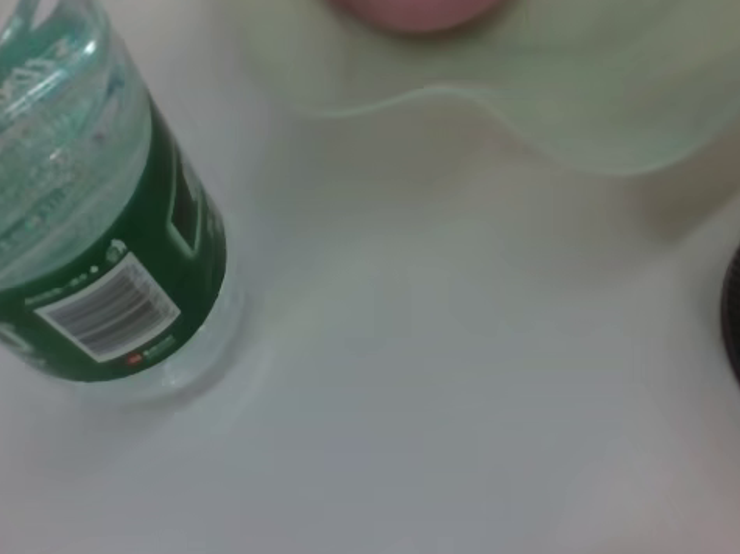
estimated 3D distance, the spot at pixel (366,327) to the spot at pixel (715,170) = 10 cm
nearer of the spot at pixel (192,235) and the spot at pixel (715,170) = the spot at pixel (192,235)
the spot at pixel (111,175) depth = 16 cm
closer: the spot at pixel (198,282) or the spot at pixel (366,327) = the spot at pixel (198,282)
